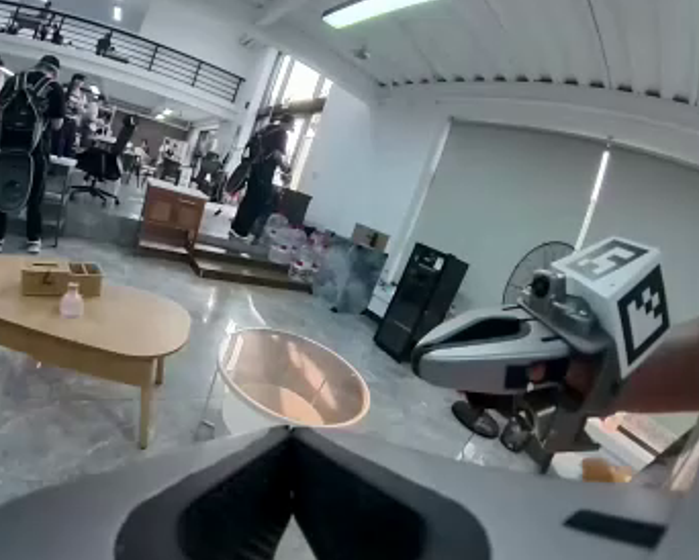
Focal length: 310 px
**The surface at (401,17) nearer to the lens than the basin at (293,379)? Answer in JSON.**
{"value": false}

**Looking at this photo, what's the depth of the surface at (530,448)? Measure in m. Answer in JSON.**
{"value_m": 2.11}

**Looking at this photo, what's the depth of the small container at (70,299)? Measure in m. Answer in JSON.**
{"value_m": 0.78}

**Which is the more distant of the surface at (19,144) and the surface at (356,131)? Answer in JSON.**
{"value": "surface at (356,131)"}

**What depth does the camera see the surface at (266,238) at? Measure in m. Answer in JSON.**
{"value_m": 4.05}

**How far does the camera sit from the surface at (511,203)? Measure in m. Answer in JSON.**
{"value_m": 3.03}

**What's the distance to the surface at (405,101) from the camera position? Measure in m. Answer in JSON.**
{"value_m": 3.84}

